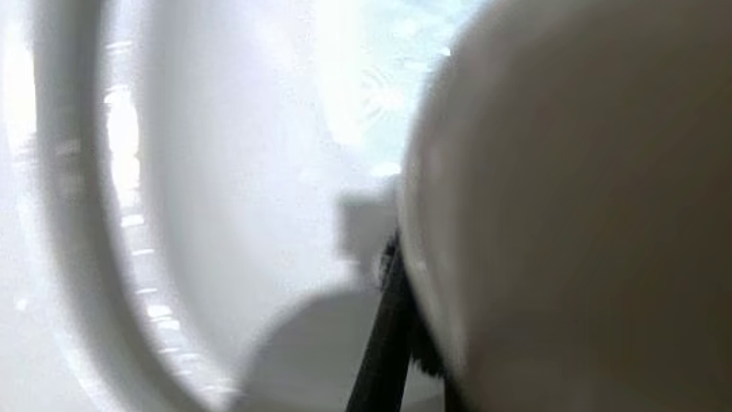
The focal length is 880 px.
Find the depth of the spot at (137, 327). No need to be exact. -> 35 cm
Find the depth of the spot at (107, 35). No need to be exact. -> 36 cm
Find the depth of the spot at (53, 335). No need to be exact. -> 31 cm
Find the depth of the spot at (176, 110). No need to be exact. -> 39 cm
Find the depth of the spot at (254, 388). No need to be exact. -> 38 cm
